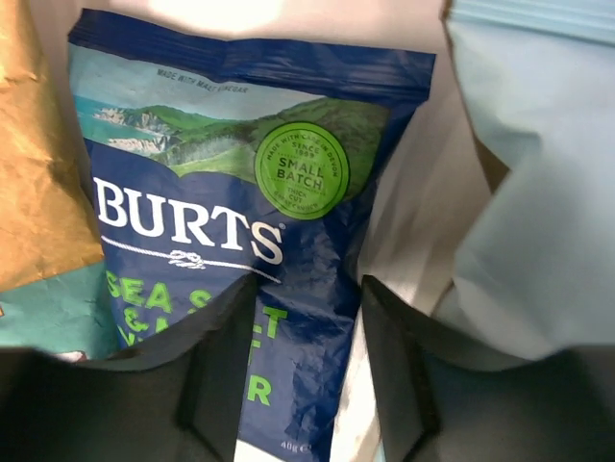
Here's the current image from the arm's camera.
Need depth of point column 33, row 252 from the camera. The depth is 158 mm.
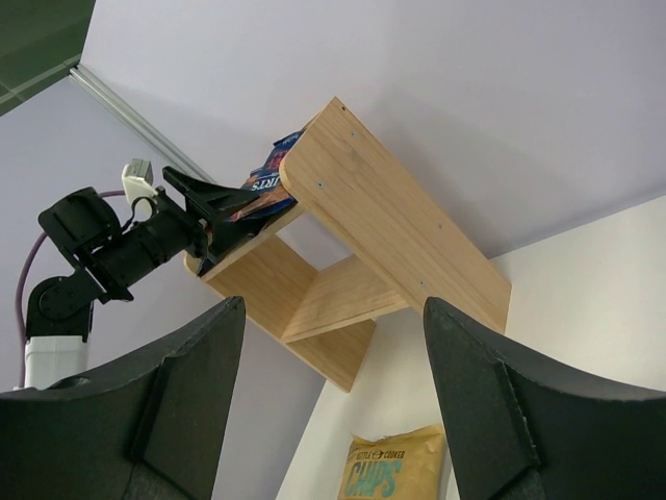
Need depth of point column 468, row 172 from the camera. The depth is 766 mm.
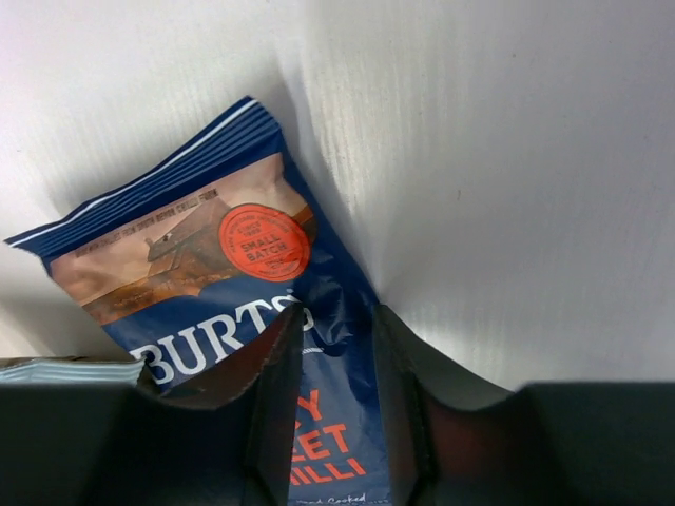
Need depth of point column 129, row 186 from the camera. The depth is 136 mm.
